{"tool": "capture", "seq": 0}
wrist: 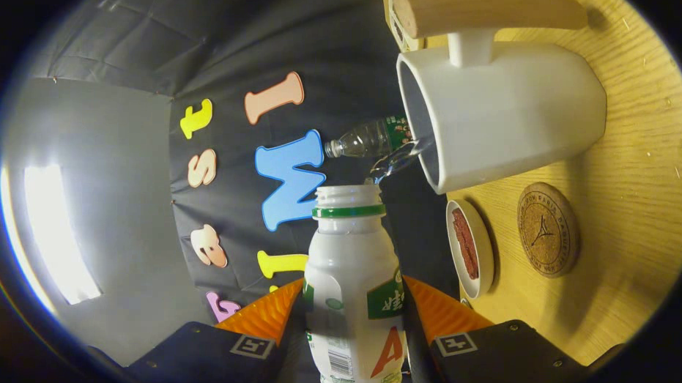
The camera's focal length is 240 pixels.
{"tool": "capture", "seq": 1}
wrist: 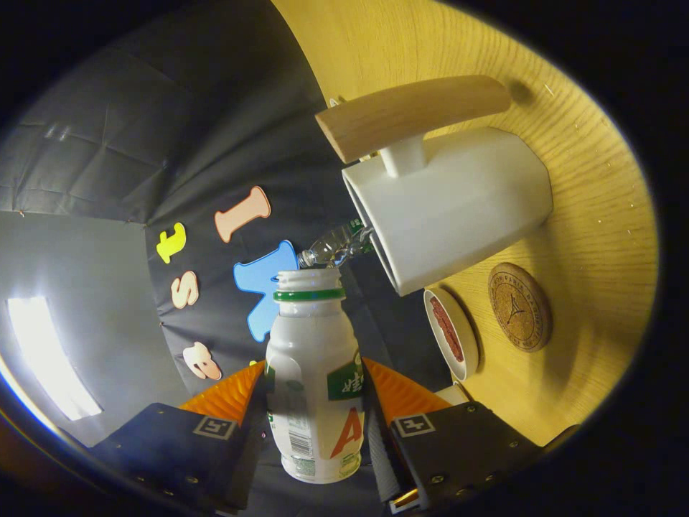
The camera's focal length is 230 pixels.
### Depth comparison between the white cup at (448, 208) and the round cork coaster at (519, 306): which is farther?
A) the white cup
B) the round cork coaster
B

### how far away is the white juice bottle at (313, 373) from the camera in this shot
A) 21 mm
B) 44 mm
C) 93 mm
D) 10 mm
C

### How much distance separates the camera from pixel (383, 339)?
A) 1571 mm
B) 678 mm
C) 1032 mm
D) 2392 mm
B

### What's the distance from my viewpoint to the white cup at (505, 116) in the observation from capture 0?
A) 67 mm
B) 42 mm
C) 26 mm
A

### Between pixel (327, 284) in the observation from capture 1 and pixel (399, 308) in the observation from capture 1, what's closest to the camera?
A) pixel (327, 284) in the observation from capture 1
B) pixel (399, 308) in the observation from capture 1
A

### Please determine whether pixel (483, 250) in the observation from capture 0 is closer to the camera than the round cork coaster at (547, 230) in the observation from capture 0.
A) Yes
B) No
B

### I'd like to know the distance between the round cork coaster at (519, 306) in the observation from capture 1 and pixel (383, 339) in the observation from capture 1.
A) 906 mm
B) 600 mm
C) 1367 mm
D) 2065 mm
B

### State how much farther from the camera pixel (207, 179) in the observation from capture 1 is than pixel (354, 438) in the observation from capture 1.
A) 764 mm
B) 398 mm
A

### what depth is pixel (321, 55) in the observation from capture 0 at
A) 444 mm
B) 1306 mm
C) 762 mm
C

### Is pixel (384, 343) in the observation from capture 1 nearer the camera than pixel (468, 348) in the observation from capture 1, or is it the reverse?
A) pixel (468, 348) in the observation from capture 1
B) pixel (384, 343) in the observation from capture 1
A

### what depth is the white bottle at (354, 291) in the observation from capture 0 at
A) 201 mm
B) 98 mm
B

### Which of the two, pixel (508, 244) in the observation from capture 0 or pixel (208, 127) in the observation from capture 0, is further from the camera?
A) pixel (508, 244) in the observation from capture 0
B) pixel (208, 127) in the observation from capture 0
B

